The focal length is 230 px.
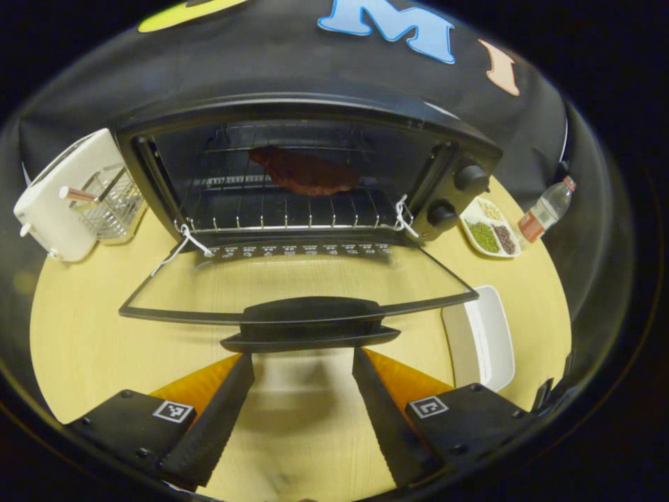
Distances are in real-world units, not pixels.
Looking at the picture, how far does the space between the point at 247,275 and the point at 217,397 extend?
17.6 cm

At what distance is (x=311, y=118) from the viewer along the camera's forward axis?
128 millimetres

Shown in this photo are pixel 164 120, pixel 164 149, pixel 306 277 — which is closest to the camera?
pixel 164 120

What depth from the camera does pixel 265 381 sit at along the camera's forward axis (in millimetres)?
174

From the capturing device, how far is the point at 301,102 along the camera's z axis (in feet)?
0.376

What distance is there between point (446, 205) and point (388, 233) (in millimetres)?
87

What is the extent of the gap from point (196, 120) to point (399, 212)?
22.3 cm

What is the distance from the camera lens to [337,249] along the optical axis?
278mm

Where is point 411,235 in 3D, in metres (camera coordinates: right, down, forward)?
(0.100, -0.023, 0.275)

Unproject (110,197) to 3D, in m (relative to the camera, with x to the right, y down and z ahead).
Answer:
(-0.291, -0.086, 0.173)

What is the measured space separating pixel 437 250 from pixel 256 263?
0.840ft

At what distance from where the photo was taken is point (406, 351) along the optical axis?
219mm

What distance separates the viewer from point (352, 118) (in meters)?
0.132

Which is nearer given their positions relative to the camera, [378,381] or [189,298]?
[378,381]

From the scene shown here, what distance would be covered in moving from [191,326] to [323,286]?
0.155m

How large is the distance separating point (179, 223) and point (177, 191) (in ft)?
0.140

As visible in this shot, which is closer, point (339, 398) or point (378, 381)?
point (378, 381)

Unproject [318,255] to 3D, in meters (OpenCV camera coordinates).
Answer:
(-0.020, 0.006, 0.270)

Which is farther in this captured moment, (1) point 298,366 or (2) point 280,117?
(1) point 298,366

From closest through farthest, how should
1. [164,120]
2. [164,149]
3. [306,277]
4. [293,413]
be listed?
[164,120], [164,149], [293,413], [306,277]

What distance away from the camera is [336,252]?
275 millimetres

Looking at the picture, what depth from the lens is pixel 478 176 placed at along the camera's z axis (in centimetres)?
17.3

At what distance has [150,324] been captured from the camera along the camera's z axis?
174 millimetres
